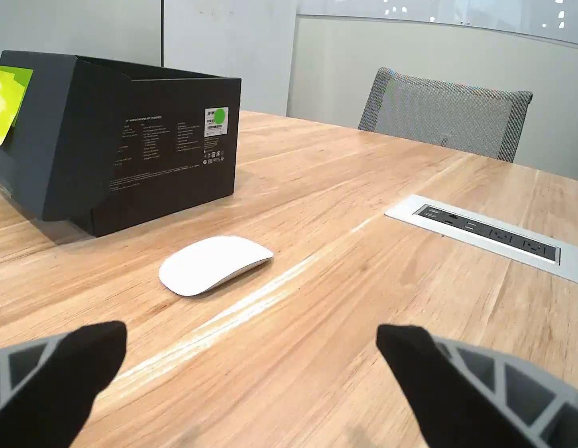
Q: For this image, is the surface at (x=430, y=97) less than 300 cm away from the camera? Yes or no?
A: yes
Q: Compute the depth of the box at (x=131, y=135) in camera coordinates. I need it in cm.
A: approximately 37.7 cm
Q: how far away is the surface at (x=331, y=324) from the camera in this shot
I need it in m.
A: approximately 0.302 m
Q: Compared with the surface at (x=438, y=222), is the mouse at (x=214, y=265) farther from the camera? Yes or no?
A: no
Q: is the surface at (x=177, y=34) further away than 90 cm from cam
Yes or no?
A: yes
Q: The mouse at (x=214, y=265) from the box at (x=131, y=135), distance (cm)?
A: approximately 16.6 cm
